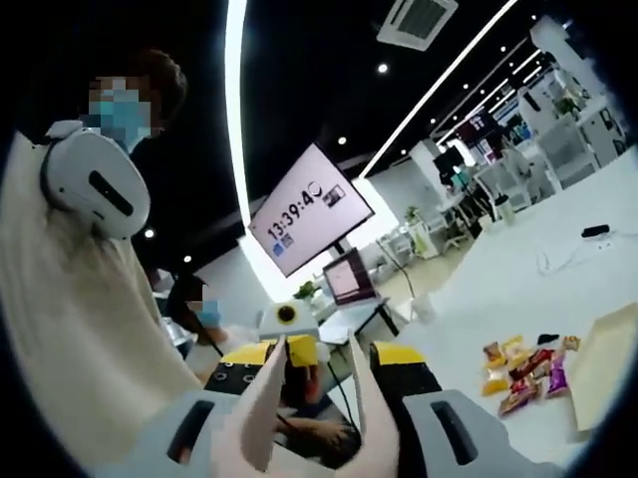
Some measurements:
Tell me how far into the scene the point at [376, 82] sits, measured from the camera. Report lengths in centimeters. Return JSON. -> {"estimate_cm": 239.1}
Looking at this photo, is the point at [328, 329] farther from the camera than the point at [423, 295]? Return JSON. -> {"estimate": true}
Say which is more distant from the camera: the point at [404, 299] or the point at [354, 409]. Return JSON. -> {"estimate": "point at [404, 299]"}
